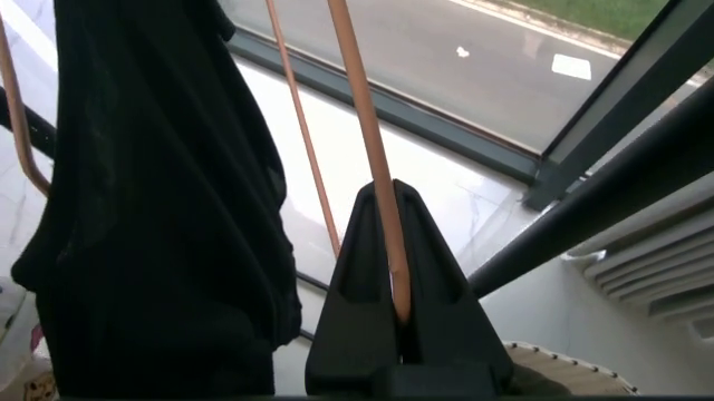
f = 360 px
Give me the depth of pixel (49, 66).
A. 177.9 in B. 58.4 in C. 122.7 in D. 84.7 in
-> B.
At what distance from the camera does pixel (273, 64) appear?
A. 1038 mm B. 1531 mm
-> B.
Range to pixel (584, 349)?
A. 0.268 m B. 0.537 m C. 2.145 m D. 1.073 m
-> D.
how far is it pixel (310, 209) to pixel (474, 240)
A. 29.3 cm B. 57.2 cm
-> B.
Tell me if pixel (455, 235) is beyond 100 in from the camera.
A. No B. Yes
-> A.
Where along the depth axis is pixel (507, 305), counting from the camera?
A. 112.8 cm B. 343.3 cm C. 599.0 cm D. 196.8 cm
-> A.
